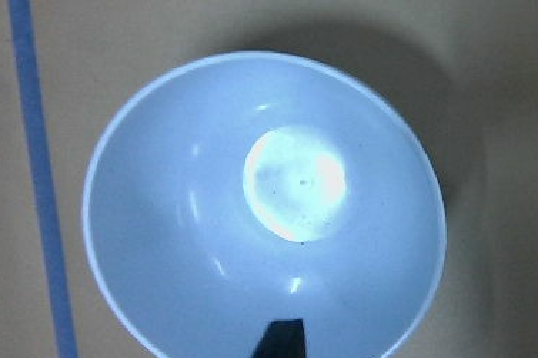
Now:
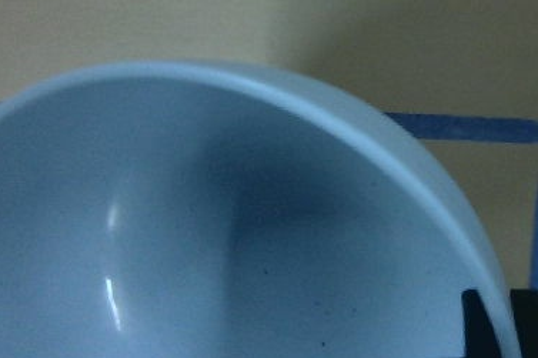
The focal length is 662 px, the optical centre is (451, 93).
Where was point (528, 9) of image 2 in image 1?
out of view
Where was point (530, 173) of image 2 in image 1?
out of view
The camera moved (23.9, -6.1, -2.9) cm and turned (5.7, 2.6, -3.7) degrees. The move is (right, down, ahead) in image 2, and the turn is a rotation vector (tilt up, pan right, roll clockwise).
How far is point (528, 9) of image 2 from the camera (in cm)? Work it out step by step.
In image 1: out of view, so can't triangulate
Estimated depth ≈ 24.9 cm
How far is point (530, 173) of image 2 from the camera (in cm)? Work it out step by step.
In image 1: out of view, so can't triangulate
Estimated depth ≈ 25.7 cm
